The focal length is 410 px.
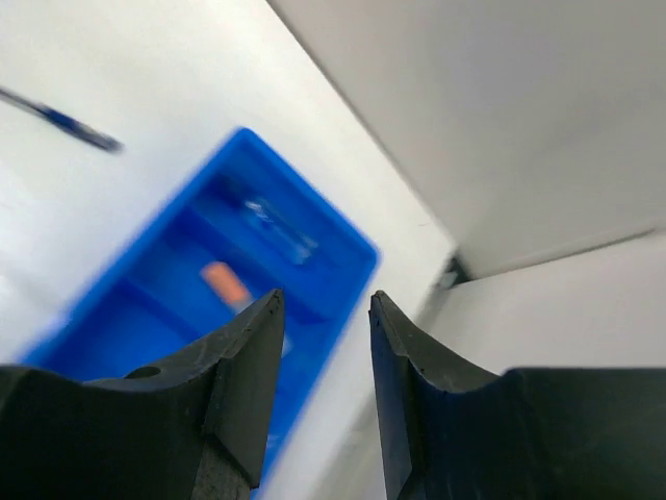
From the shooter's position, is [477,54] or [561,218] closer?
[477,54]

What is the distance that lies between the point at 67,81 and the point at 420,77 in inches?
15.01

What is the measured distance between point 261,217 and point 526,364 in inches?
13.11

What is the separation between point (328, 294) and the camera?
1.502ft

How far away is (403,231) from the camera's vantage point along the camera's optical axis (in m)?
0.593

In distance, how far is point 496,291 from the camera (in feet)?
1.966

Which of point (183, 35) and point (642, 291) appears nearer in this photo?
point (642, 291)

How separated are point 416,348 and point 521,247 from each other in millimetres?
548

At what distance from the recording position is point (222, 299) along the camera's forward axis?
41.3 centimetres

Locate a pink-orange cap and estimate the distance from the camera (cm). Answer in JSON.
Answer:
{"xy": [223, 283], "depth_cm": 40.1}

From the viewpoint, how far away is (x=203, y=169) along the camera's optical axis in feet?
1.159

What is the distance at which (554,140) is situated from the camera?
46.0 centimetres

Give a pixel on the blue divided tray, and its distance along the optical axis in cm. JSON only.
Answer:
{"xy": [114, 333], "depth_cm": 35.4}

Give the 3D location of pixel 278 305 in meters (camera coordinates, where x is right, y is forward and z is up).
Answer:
(-0.021, 0.135, -0.019)

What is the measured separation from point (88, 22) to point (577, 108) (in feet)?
1.671

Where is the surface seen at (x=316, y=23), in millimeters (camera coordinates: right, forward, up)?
(-33, 534, 294)

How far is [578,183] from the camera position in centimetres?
47.7

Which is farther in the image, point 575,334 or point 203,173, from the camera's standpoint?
point 575,334

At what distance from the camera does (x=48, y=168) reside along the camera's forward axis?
14.10 inches
